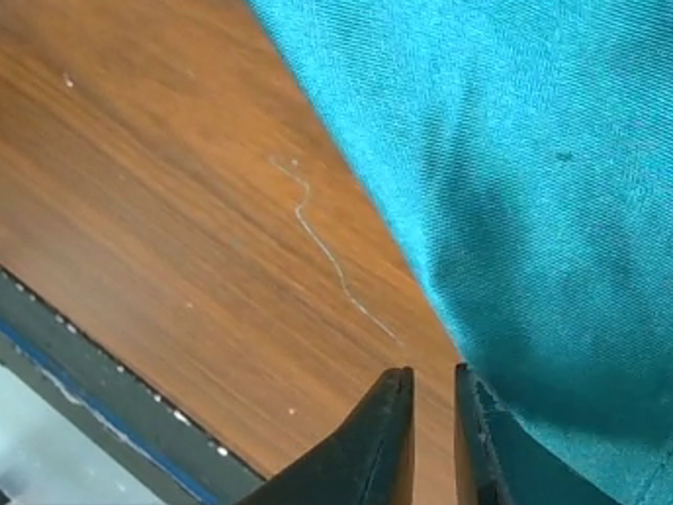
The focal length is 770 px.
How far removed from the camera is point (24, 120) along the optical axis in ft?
0.87

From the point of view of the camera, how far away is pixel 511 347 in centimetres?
14.8

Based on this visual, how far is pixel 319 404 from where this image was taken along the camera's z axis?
245mm

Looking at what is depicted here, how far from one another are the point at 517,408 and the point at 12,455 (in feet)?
2.03

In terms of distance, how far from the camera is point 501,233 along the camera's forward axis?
0.14m

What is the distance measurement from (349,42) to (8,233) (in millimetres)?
249

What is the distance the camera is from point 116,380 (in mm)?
366

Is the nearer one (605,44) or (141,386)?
(605,44)

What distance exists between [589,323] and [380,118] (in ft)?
0.18

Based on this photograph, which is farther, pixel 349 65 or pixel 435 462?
pixel 435 462

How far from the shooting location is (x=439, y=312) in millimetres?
157

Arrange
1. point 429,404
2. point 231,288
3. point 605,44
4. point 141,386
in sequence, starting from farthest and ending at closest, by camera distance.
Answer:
1. point 141,386
2. point 231,288
3. point 429,404
4. point 605,44

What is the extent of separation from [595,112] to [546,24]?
1.5cm

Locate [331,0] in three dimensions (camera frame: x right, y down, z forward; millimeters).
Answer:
(0, -44, 137)

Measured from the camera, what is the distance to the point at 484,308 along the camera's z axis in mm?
147

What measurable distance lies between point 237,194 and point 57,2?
66 mm

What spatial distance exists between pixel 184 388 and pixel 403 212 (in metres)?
0.19

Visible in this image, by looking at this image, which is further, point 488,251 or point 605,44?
point 488,251

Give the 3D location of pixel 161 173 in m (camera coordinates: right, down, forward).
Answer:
(-0.048, -0.022, 0.224)

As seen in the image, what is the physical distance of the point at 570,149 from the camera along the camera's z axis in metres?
0.12

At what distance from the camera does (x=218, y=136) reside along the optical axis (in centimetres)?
19.5

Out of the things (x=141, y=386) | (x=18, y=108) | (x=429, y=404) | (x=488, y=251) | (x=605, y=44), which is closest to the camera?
(x=605, y=44)

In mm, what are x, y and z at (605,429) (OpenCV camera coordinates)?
(53, 35, 145)
